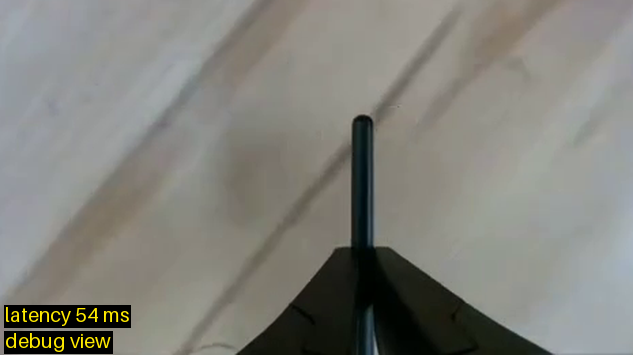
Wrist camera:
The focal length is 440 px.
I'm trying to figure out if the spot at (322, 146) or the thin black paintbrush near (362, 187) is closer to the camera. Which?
the thin black paintbrush near (362, 187)
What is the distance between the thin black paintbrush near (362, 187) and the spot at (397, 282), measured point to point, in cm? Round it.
3 centimeters
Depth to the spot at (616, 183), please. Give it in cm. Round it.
14 centimeters
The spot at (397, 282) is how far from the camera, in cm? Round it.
9 centimeters
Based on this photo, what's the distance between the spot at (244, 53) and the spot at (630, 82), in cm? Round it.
12 centimeters
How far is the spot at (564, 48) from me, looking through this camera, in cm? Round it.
14 centimeters
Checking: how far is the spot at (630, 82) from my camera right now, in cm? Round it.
14 centimeters
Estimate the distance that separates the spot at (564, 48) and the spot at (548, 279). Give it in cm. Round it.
7 centimeters
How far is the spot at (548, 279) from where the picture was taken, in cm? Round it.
14 centimeters
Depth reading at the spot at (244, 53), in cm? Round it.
13 centimeters
